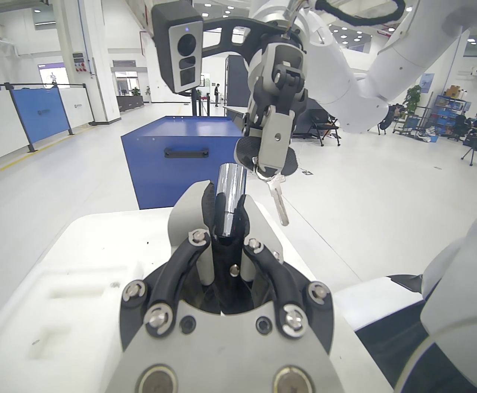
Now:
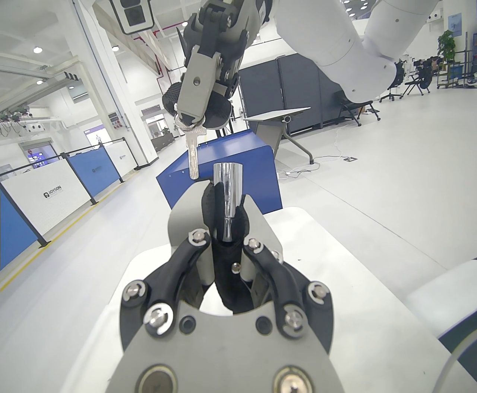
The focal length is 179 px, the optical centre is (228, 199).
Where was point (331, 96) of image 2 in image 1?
[306, 111]
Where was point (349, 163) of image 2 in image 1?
[306, 176]
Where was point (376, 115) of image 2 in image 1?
[337, 141]
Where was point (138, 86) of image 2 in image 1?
[116, 32]
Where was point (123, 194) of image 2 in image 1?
[70, 148]
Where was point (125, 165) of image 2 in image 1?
[78, 116]
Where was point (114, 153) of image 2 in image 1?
[68, 99]
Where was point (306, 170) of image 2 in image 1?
hidden
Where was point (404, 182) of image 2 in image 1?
[344, 203]
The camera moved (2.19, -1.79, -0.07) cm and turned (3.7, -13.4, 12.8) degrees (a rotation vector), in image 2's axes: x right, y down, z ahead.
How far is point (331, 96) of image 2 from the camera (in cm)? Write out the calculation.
Same point in image 1: (306, 111)
Lens distortion: too large to triangulate
Depth by eye ≈ 371.4 cm
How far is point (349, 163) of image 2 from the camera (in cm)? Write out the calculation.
Same point in image 1: (306, 176)
Lens distortion: small
Without the rotation = (306, 176) rotated by (-3.7, 13.4, -12.8) degrees = (354, 161)
Parallax in x = 354 − 349 = 5 px, too small to triangulate
Depth by eye ≈ 221.7 cm
